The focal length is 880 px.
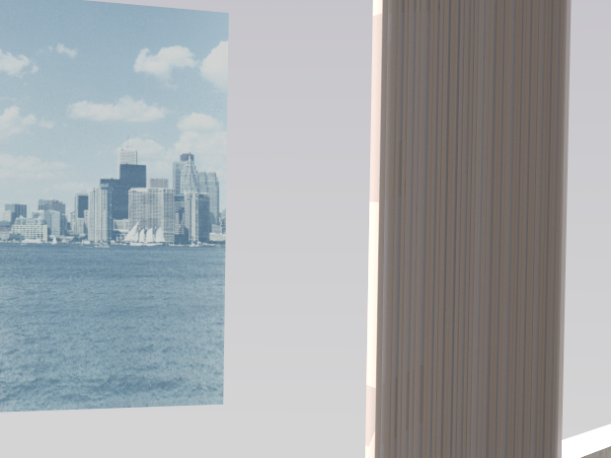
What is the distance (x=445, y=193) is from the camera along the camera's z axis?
8.40 feet

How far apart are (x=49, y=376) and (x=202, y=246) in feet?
23.9

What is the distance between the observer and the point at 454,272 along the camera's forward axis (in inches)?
102

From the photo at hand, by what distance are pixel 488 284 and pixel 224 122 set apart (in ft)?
100

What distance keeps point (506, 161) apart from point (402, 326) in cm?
75

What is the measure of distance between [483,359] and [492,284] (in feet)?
0.76

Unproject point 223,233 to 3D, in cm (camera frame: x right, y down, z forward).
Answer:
(-308, 17, 3276)

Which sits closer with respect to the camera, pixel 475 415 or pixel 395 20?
pixel 395 20

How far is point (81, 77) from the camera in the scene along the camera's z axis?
102 feet

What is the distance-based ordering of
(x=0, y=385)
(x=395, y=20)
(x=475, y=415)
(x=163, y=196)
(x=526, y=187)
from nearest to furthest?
1. (x=395, y=20)
2. (x=475, y=415)
3. (x=526, y=187)
4. (x=0, y=385)
5. (x=163, y=196)

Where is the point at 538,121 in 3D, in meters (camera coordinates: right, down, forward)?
(0.77, -0.35, 2.98)

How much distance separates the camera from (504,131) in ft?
9.18

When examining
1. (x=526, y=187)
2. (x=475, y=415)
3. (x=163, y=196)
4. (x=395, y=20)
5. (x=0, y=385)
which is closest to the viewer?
(x=395, y=20)

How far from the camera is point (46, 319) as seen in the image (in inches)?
1202

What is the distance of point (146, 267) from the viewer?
3175 cm

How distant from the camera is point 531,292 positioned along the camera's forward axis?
2941 mm

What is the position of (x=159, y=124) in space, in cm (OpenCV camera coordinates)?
(-537, -383, 3202)

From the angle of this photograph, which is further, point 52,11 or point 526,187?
point 52,11

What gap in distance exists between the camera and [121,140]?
104 ft

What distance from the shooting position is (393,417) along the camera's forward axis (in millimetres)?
2339

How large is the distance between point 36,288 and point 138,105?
760cm

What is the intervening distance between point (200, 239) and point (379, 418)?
30.5 meters
